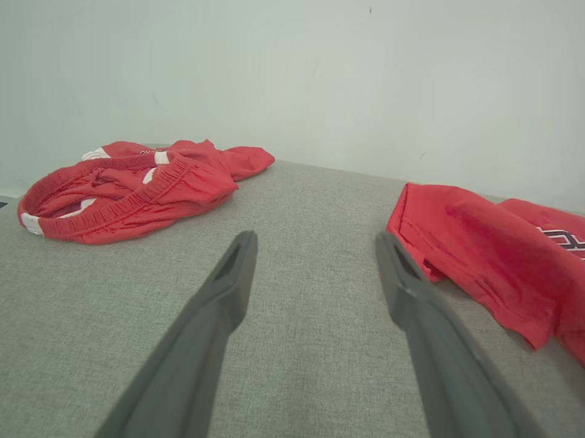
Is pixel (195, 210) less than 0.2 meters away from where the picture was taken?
no
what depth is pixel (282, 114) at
about 0.644 meters
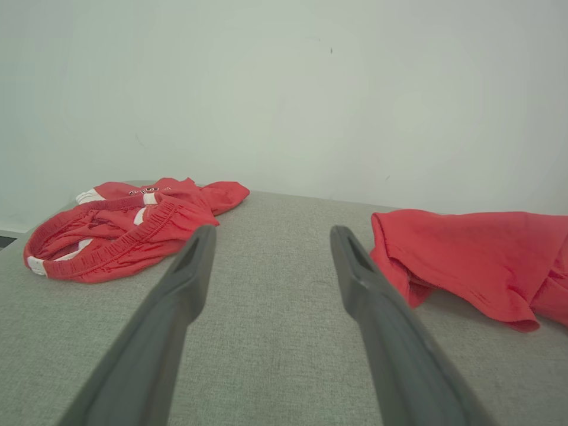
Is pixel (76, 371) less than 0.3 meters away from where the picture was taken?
yes
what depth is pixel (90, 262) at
about 0.265 meters
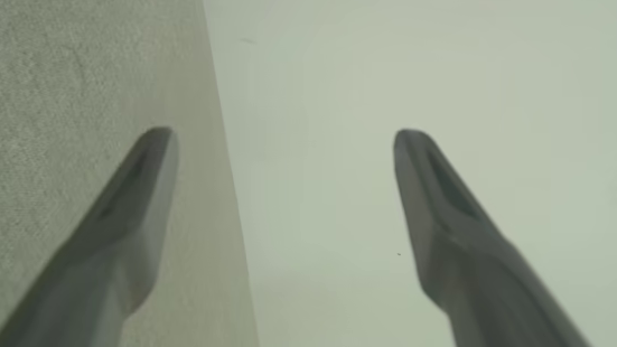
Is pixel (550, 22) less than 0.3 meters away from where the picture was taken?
no
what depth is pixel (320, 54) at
about 0.675 meters
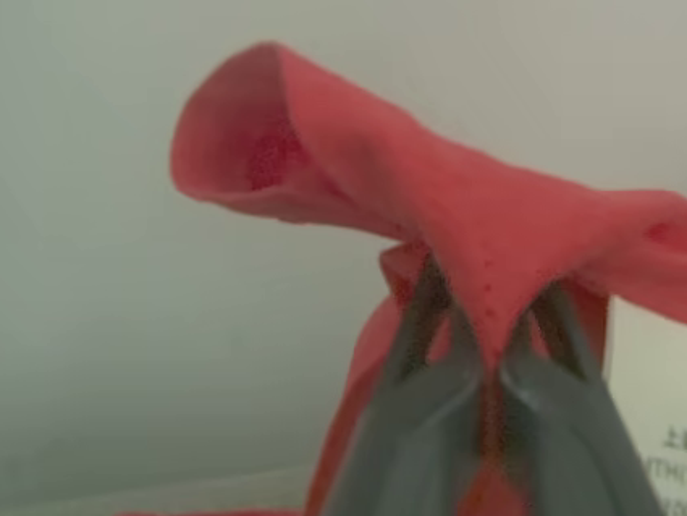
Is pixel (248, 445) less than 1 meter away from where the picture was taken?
yes
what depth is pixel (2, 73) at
about 0.316 meters
